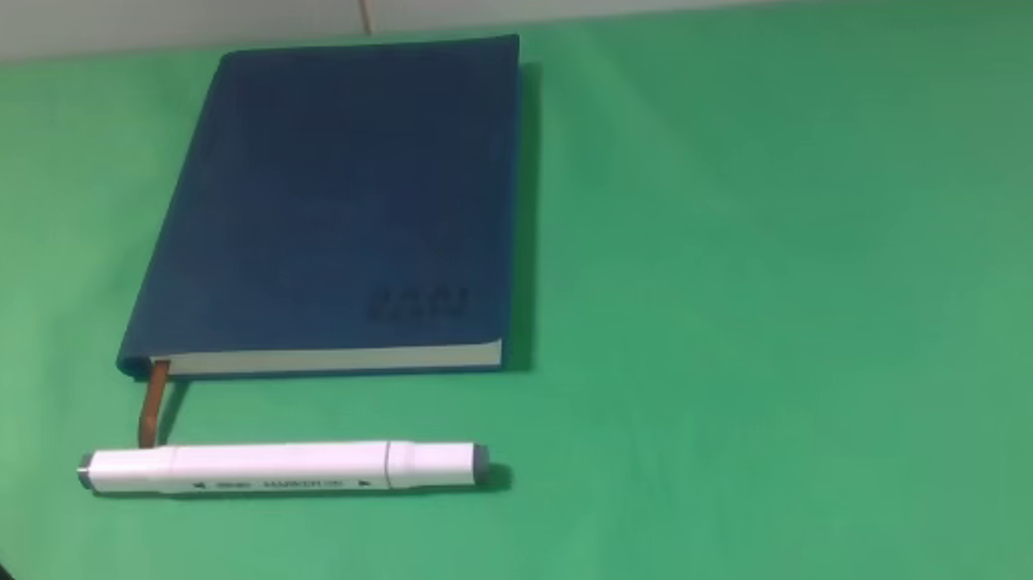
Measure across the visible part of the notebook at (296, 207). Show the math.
Real size ≈ 15.8 cm
Opposite edges: (168, 211), (514, 202)
Size in the image = √((514 − 168)² + (211 − 202)²) = 346 px
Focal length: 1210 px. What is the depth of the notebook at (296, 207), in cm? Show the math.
Distance from the camera = focal length × real size / size in the image = 1210 × 15.8 / 346 = 55.3 cm
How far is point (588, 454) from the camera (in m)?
0.461
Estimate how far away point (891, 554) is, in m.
0.421
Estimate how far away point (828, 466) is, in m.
0.449
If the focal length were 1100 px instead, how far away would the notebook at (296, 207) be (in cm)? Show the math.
Distance from the camera = focal length × real size / size in the image = 1100 × 15.8 / 346 = 50.2 cm
